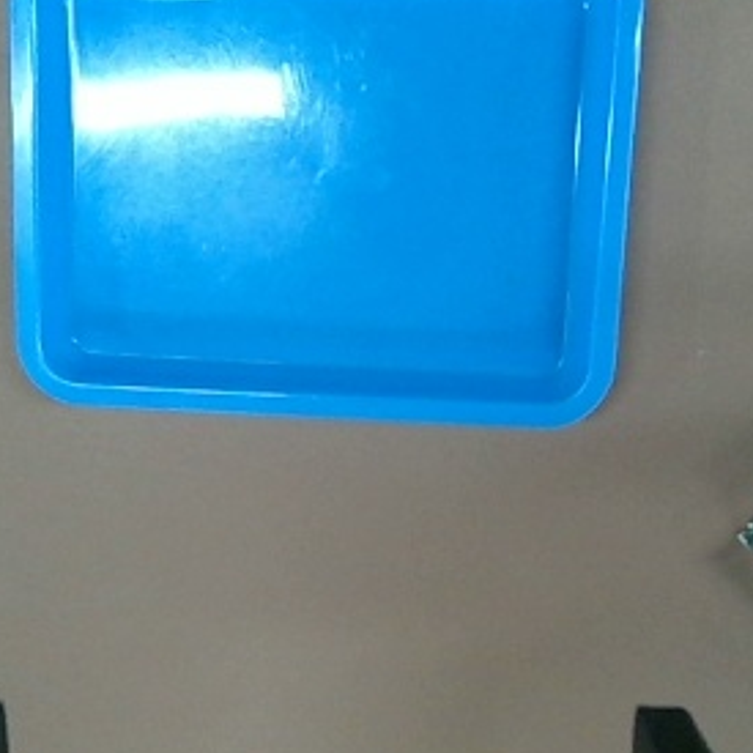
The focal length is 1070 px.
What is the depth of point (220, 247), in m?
0.61
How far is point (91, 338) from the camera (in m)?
0.62
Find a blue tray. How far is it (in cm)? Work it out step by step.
Pixel: (327, 162)
Edge pixels: (16, 157), (631, 181)
Span in pixels = sqrt((631 - 16)**2 + (181 - 157)**2) = 615 px
Real span ~ 33.5 cm
Distance from the camera = focal length * real span / span in pixels = 1070 * 33.5 / 615 = 58.3 cm
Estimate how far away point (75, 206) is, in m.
0.60
